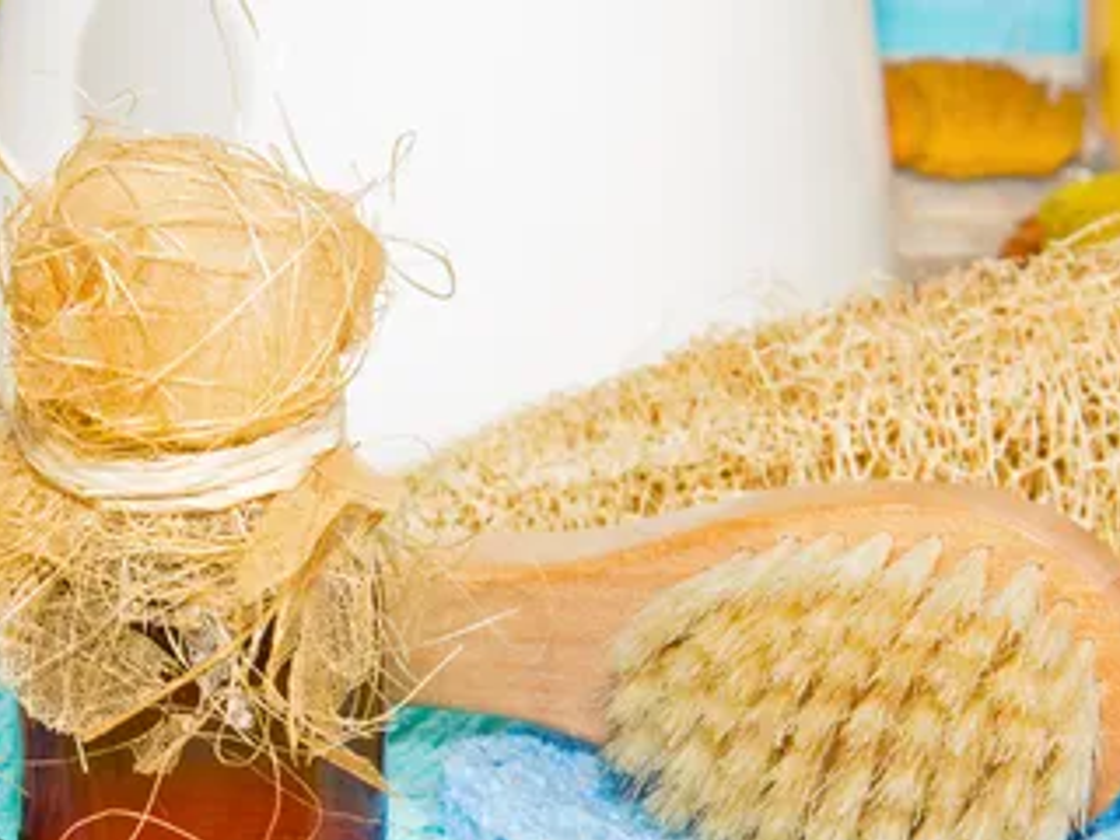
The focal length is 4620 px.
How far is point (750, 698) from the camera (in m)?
0.69
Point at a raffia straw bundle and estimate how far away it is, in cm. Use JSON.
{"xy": [169, 463], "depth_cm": 62.8}
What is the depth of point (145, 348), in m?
0.62
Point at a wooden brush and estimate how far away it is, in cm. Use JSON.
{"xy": [824, 673], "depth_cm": 68.1}
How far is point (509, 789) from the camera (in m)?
0.71
